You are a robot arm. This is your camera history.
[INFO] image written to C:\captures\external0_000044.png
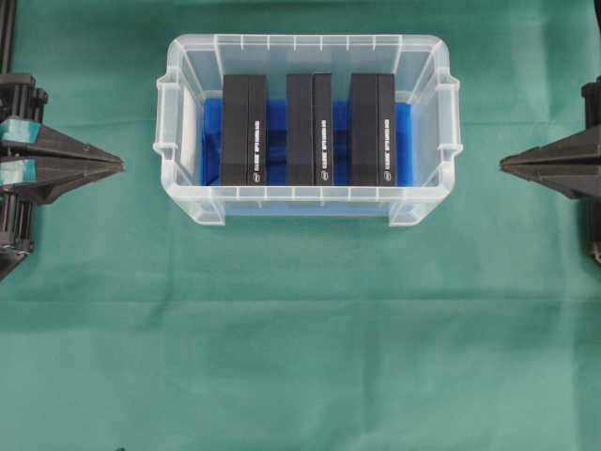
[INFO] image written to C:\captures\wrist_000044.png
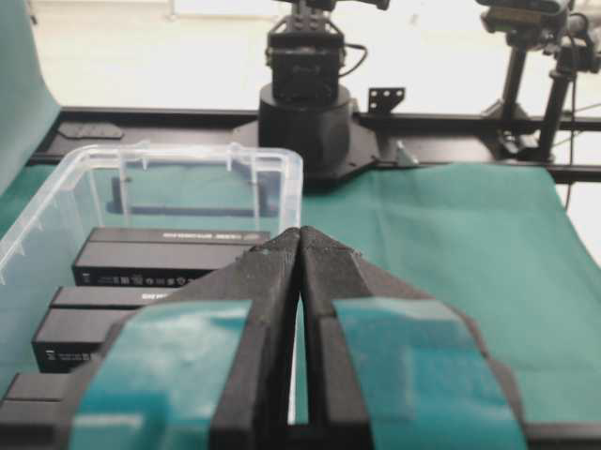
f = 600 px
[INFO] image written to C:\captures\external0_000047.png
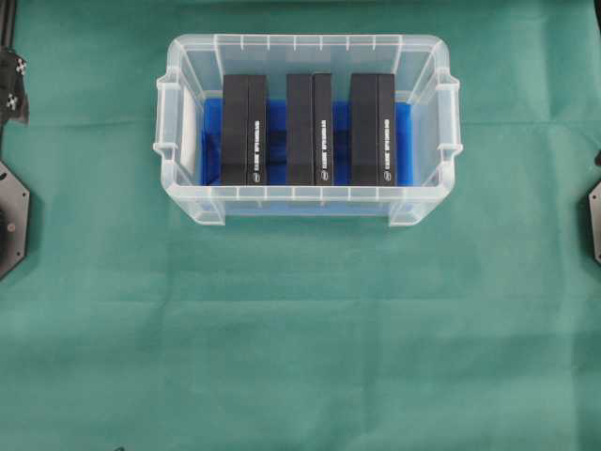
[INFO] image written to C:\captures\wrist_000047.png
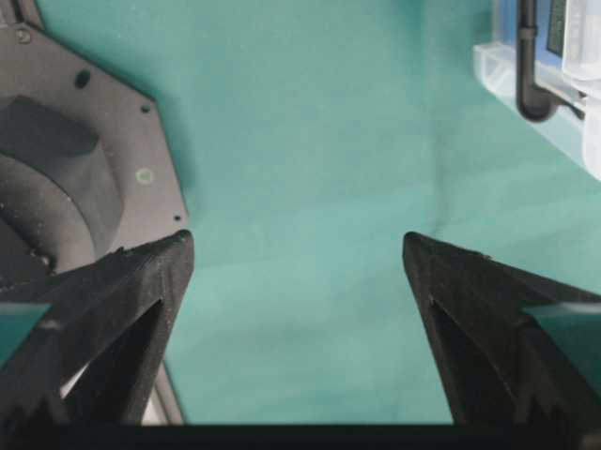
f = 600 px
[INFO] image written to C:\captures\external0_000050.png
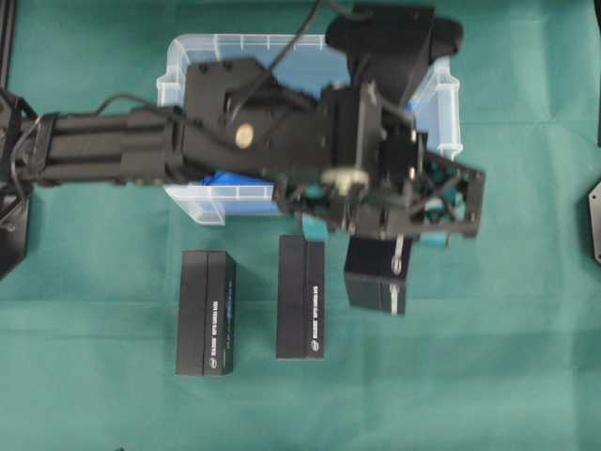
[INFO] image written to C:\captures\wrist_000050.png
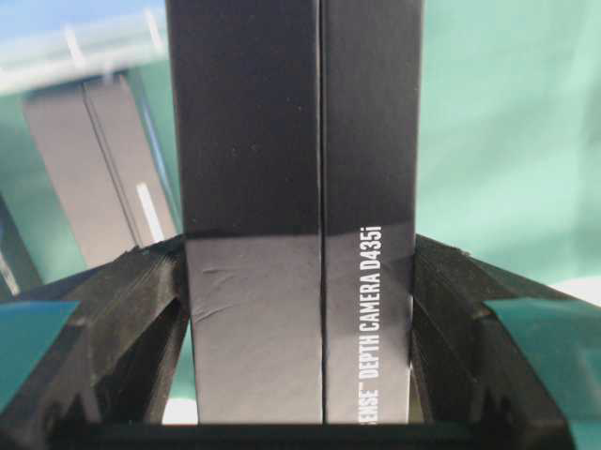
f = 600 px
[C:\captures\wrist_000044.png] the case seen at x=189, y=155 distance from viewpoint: 45.6 cm
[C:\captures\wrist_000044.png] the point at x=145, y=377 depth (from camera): 8.5 cm
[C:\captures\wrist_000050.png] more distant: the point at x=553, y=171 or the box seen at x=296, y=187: The point at x=553, y=171
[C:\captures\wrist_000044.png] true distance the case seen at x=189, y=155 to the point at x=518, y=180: 40.7 cm
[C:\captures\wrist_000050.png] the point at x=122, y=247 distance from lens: 34.6 cm
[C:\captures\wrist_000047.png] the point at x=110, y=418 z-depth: 12.5 cm
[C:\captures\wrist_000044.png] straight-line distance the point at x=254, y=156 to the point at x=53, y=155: 34.8 cm
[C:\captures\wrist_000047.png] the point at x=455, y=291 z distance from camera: 12.4 cm
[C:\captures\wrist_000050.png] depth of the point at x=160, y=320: 14.3 cm
